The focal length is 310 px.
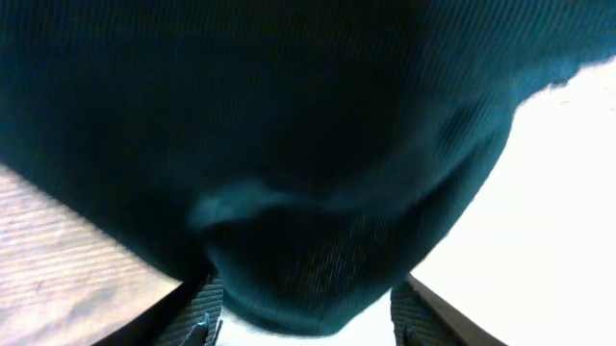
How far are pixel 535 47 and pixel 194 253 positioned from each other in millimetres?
106

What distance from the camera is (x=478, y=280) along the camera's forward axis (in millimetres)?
138

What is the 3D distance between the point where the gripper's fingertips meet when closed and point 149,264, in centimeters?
5.1

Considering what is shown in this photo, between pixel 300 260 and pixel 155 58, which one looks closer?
pixel 155 58

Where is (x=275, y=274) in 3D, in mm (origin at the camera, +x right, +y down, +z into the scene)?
(-10, 29, 90)

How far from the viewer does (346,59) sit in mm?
71

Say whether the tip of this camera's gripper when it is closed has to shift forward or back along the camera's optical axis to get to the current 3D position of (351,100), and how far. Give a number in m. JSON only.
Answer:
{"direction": "back", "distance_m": 0.020}

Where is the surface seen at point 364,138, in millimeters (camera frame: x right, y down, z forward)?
(14, -9, 78)

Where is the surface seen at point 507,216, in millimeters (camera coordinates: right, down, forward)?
(75, 16, 117)

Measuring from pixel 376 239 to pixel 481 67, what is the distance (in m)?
0.052

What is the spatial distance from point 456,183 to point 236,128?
2.46 inches

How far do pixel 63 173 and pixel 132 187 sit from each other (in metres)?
0.018

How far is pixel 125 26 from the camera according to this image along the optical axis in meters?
0.066

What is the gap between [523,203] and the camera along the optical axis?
0.375ft

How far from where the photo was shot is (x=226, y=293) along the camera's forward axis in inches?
3.78

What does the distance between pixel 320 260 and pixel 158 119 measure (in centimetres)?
5.8

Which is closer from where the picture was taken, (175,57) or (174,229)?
(175,57)

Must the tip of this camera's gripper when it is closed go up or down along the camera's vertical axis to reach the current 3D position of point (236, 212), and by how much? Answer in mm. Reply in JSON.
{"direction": "up", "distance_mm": 22}

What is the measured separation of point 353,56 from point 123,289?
0.390ft

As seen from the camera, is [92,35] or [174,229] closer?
[92,35]

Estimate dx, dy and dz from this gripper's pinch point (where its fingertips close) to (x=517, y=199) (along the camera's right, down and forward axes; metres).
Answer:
(0.077, -0.024, 0.018)

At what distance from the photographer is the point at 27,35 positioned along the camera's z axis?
0.065 metres

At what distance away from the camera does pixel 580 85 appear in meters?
0.090

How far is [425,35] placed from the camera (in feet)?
0.226

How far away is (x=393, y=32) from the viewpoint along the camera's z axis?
6.9cm
